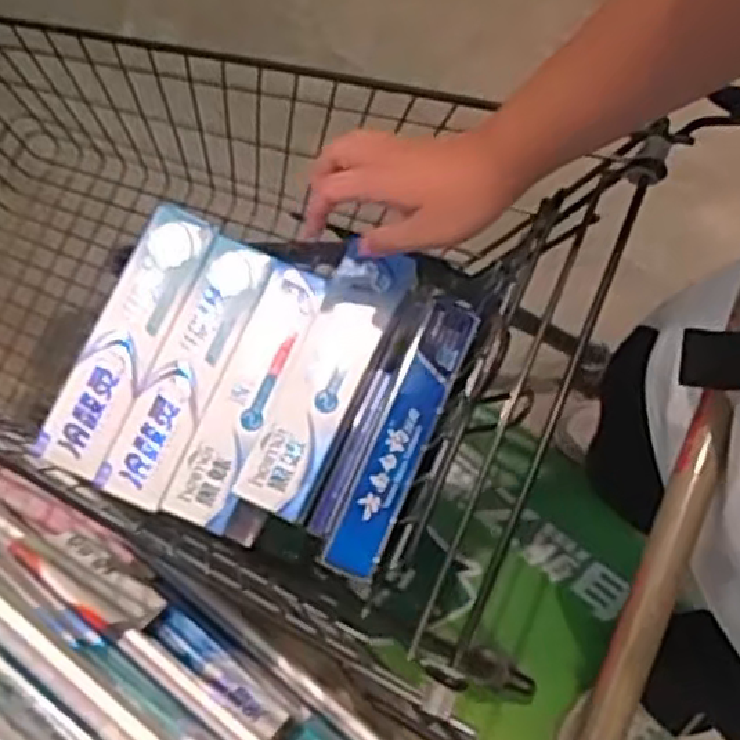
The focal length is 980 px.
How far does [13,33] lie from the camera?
856 millimetres

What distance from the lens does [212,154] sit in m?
0.97

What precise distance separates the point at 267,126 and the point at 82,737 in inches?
20.67

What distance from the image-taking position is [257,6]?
163.6 centimetres

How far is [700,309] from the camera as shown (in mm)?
708

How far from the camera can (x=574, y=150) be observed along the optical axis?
0.58m

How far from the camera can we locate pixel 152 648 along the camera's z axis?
106.2cm

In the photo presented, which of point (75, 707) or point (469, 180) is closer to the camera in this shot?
point (469, 180)

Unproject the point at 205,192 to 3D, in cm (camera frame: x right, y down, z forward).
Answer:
(-17.9, -19.4, 106.6)

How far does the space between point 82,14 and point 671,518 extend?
1421 millimetres

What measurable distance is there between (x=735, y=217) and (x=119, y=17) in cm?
103.5

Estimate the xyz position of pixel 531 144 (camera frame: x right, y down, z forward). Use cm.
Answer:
(9.8, -13.6, 58.6)

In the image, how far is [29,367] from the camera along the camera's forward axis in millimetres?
1060

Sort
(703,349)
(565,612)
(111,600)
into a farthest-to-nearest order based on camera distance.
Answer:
1. (565,612)
2. (111,600)
3. (703,349)

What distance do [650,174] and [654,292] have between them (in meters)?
0.85

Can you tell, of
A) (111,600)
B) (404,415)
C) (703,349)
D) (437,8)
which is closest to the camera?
(703,349)

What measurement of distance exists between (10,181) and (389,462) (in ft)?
1.93

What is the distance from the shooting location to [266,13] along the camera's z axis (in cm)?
163.7

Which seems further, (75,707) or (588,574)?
(588,574)

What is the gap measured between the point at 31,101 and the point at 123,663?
57.6cm

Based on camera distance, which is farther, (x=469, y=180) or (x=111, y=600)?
(x=111, y=600)

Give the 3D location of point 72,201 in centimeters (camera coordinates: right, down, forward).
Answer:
(-32.9, -18.7, 108.4)

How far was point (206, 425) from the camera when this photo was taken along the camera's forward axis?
81.2 centimetres
